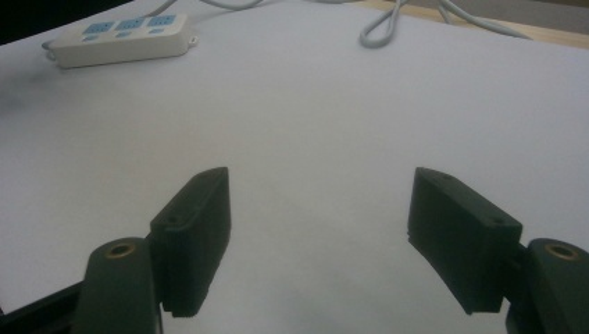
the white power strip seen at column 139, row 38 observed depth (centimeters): 36.3
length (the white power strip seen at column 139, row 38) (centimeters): 17.2
